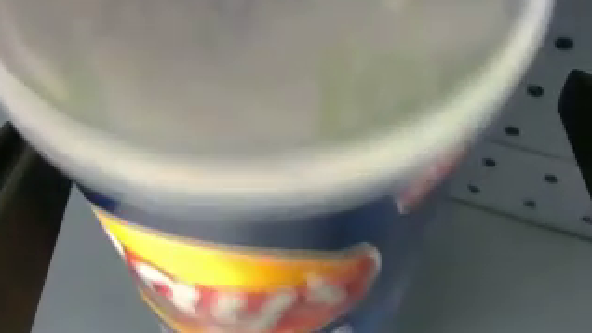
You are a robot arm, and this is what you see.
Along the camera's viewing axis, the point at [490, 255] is 0.28 meters out.
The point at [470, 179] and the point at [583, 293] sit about 0.07 meters from each other.
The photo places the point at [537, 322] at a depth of 0.26 meters.
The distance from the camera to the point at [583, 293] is 0.27 meters.
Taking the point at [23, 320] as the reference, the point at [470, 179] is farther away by 0.18 meters.
